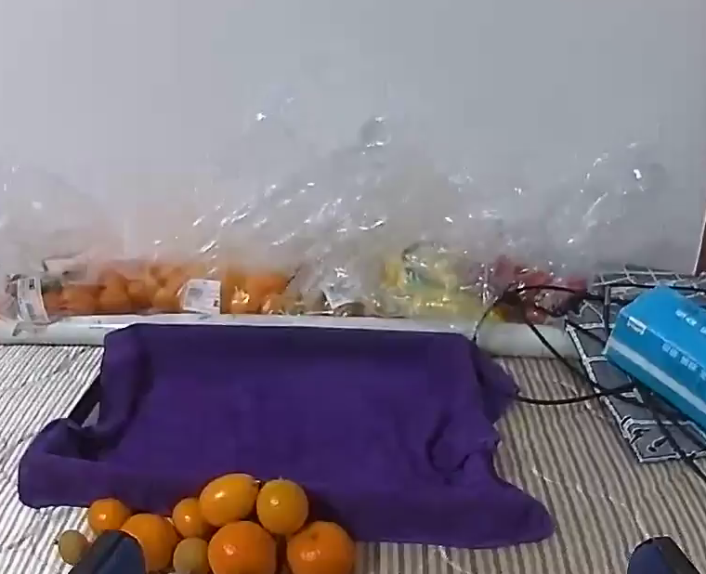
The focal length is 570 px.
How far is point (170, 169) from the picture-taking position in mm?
678

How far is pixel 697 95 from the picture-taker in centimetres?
60.9

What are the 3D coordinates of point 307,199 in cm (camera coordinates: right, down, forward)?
(-5.2, -10.0, 64.1)

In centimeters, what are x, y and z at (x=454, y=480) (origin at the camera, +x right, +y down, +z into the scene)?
(7.3, 13.8, 38.8)

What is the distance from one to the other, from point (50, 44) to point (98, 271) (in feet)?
1.009

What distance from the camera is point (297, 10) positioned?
1.966 ft

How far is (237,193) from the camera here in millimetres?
645

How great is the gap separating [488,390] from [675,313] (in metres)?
0.187

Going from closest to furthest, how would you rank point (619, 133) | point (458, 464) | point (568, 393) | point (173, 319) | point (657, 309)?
point (458, 464), point (657, 309), point (568, 393), point (173, 319), point (619, 133)

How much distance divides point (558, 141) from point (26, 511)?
67.5cm

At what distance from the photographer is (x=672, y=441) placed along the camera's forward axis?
0.409 meters

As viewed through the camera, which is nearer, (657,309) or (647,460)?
(647,460)

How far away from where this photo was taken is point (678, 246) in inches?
27.33

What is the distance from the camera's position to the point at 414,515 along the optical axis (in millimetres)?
347

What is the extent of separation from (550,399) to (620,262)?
0.308 meters

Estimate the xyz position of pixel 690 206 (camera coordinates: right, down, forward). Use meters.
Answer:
(0.448, -0.123, 0.670)

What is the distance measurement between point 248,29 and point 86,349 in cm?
40.6

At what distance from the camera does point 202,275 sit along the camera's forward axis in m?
0.654

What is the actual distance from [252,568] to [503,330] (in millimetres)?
346

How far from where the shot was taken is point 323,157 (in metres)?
0.649

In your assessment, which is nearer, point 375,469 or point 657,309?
point 375,469

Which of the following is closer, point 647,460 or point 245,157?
point 647,460

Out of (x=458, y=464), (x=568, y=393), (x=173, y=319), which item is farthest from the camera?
(x=173, y=319)
